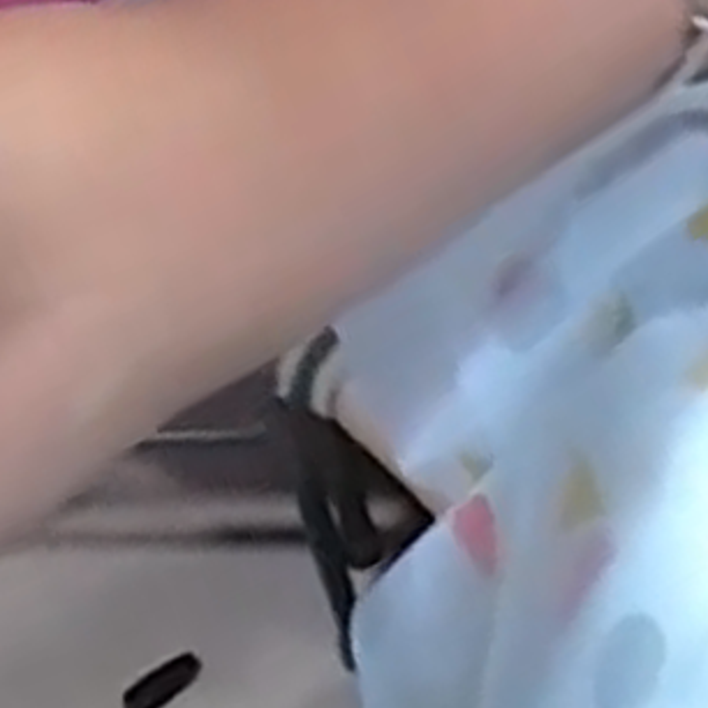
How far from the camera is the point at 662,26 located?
1.322 feet

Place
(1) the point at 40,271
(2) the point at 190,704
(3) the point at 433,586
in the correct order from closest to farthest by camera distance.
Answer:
1. (1) the point at 40,271
2. (3) the point at 433,586
3. (2) the point at 190,704

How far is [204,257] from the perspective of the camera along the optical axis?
12.73 inches

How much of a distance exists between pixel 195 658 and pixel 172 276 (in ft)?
2.772

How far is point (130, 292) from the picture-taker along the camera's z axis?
31.7 cm

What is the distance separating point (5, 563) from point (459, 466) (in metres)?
0.642

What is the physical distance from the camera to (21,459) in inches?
11.97

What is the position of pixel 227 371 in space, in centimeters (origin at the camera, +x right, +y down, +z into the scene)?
(-2.4, 0.3, 34.2)

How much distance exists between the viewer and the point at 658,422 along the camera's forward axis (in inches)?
20.69

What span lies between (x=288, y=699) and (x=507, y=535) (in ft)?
1.624

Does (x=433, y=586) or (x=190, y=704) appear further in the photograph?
(x=190, y=704)

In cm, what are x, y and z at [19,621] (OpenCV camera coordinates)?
(-21.4, 17.1, 114.3)

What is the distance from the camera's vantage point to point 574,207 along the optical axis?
2.075ft

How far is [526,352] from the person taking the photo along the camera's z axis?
608 millimetres

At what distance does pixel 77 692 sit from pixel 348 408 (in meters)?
0.447

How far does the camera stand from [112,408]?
1.047 ft

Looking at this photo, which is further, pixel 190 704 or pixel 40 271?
pixel 190 704

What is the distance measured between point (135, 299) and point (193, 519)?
899 millimetres

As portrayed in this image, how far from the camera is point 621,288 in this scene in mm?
575

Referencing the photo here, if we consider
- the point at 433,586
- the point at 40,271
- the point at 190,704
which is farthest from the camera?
the point at 190,704

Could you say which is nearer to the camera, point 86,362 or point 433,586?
point 86,362

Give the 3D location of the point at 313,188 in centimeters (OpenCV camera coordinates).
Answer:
(-0.8, -3.2, 33.4)

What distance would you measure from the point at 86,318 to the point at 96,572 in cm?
89.0
